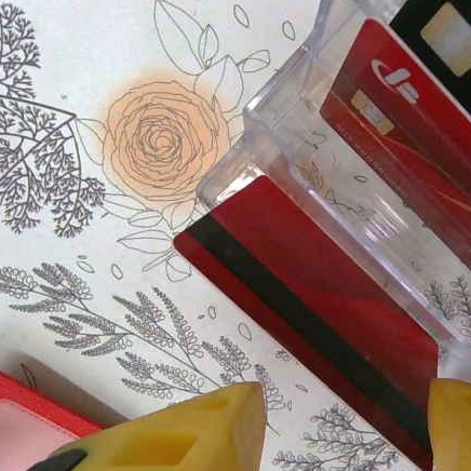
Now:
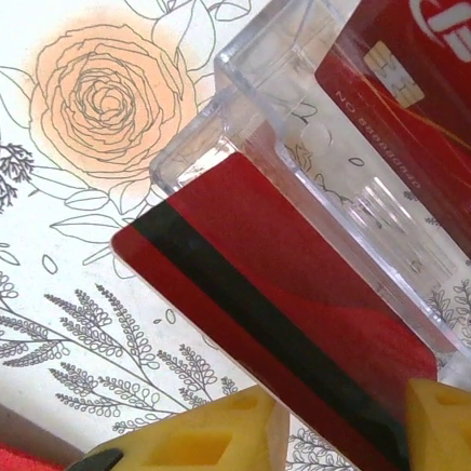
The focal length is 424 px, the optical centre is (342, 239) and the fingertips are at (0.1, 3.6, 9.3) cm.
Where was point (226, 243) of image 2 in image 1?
[255, 247]
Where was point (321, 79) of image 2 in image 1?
[324, 115]
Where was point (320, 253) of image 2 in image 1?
[331, 255]
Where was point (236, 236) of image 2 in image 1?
[264, 242]
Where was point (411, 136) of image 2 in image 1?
[393, 157]
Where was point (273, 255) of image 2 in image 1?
[292, 256]
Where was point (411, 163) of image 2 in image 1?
[397, 177]
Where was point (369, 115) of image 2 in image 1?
[362, 141]
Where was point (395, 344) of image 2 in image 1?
[402, 334]
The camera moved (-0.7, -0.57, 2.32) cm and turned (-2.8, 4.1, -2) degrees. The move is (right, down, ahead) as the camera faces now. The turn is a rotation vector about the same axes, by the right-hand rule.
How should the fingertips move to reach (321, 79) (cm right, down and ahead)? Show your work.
Match in image 1: (324, 115)
Lens distortion: small
With the camera's turn undone = (324, 115) rotated by (2.8, -4.1, 2) degrees = (298, 90)
Parallax in x = 298 - 321 = -23 px
Pixels from centre = 298 - 342 = -44 px
Depth = (focal length * move right - pixels from centre * move ahead) / parallax = (424 * (-0.7) - (-44) * 2.32) / (-23) = (-296.8 - (-102.08)) / (-23) = -194.72 / (-23) = 8.5 cm
Right of the camera = (x - centre x) * depth / focal length = (321 - 342) * 8.5 / 424 = -0.4 cm
Down from the camera = (y - centre y) * depth / focal length = (79 - 239) * 8.5 / 424 = -3.2 cm
From the fingertips = (right, down, depth) - fingertips = (-0.4, -3.2, 8.5) - (0.1, 3.6, 9.3) = (-0.5, -6.8, -0.8) cm
Would closing now pinch that exact spot? no
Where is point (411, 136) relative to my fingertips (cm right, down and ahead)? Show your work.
Match in image 1: (393, 157)
Lens distortion: small
With the camera's turn undone = (393, 157) rotated by (2.8, -4.1, 2) degrees = (366, 137)
Parallax in x = 366 - 411 = -45 px
Pixels from centre = 366 - 342 = 24 px
Depth = (focal length * move right - pixels from centre * move ahead) / parallax = (424 * (-0.7) - 24 * 2.32) / (-45) = (-296.8 - 55.68) / (-45) = -352.48 / (-45) = 7.8 cm
Right of the camera = (x - centre x) * depth / focal length = (411 - 342) * 7.8 / 424 = 1.3 cm
Down from the camera = (y - centre y) * depth / focal length = (136 - 239) * 7.8 / 424 = -1.9 cm
From the fingertips = (right, down, depth) - fingertips = (1.3, -1.9, 7.8) - (0.1, 3.6, 9.3) = (1.2, -5.5, -1.5) cm
Would closing now pinch that exact spot? no
